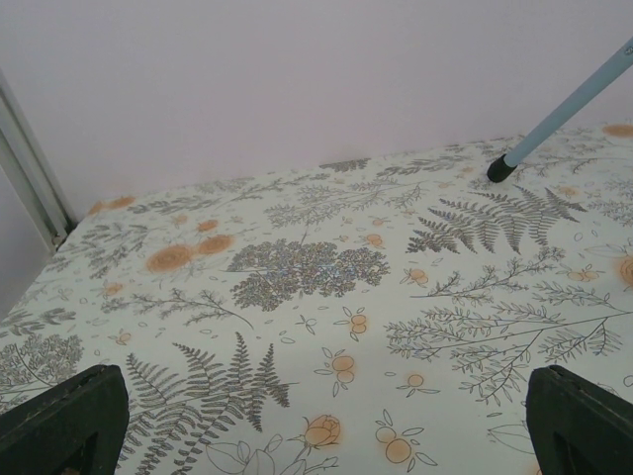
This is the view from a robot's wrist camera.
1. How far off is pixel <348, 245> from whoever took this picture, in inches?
That's 13.9 in.
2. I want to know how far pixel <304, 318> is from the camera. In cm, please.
28.9 cm or so.
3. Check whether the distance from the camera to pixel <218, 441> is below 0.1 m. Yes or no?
No
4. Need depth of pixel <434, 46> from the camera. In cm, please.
It's 43.8 cm away.
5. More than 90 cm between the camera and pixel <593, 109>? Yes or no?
No
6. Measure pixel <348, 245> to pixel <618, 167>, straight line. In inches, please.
Approximately 10.7 in.
